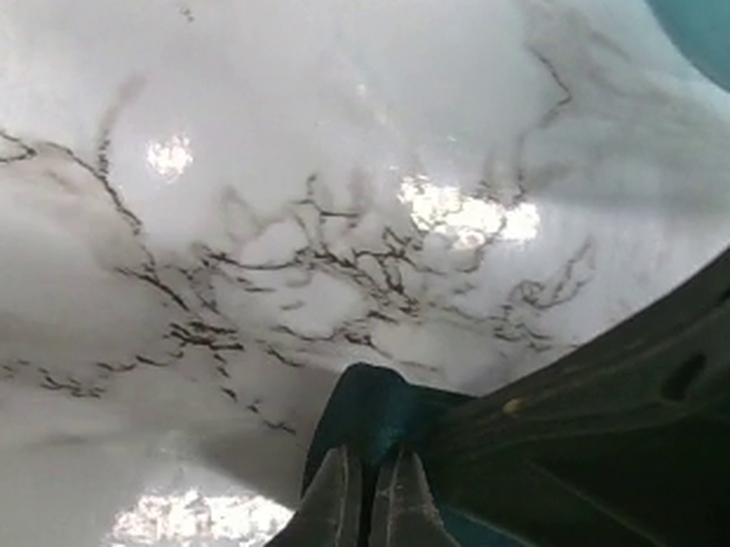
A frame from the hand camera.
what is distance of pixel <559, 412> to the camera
6.1 inches
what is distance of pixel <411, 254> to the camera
7.9 inches
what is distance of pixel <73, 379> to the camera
6.7 inches
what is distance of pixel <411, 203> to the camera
7.9 inches
